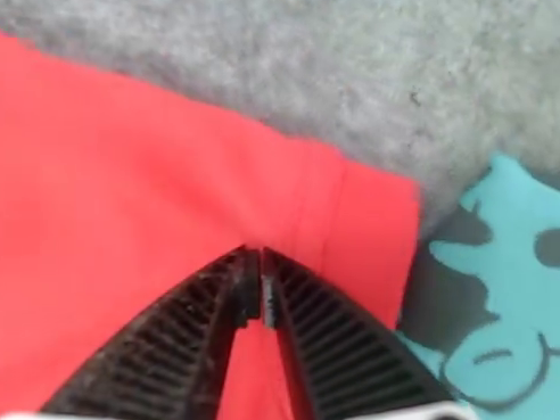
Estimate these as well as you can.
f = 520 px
Q: How far does the camera sit from the spot at (84, 215)?
A: 124 mm
Q: Under 46 mm from the camera, the spot at (205, 6)? True or false?
A: False
Q: Looking at this photo, what's the depth of the spot at (499, 16)?
A: 111 mm
Q: please estimate depth for the spot at (297, 134)
A: 119 mm
Q: Say how far the spot at (0, 260) is from the spot at (499, 16).
A: 128 mm
Q: Give me the range from the camera to the spot at (0, 260).
A: 127 mm
Q: distance camera the spot at (50, 70)
A: 110 mm
Q: Give me the depth of the spot at (413, 276).
A: 123 mm
